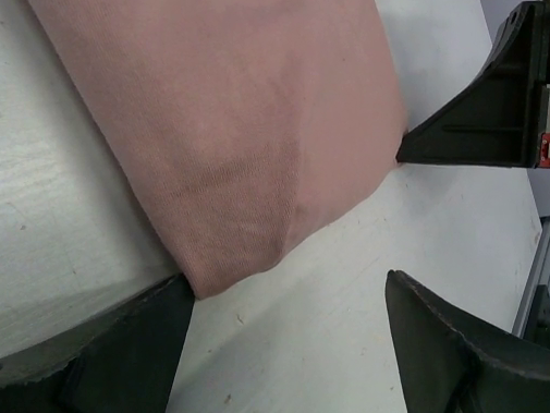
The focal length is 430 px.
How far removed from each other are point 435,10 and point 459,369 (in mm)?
417

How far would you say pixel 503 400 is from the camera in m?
0.063

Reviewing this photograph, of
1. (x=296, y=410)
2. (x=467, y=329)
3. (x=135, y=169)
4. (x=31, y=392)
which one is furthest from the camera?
(x=296, y=410)

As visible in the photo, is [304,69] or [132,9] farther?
[304,69]

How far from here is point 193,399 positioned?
0.149 metres

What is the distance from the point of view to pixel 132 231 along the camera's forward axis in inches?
5.68

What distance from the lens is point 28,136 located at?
0.415ft

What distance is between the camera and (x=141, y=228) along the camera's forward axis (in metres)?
0.147

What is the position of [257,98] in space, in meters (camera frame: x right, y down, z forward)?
(-0.006, -0.037, 0.147)

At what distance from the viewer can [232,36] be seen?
148 mm

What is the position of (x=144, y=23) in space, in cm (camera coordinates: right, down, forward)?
(-3.9, -5.5, 13.2)

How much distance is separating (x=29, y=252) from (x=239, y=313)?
78 millimetres

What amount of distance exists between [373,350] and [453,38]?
356mm

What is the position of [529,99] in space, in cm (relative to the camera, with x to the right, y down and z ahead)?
(15.5, -6.5, 24.5)

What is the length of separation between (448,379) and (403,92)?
27.0 cm

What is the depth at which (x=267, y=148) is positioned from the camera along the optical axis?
0.474 ft

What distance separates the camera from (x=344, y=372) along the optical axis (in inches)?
8.31

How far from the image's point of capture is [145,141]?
127 millimetres

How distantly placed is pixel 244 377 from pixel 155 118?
103 millimetres

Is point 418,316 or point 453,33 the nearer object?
point 418,316

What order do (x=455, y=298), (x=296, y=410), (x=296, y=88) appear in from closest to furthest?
(x=296, y=88)
(x=296, y=410)
(x=455, y=298)

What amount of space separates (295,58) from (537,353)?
129 mm

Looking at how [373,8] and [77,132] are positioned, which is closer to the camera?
[77,132]
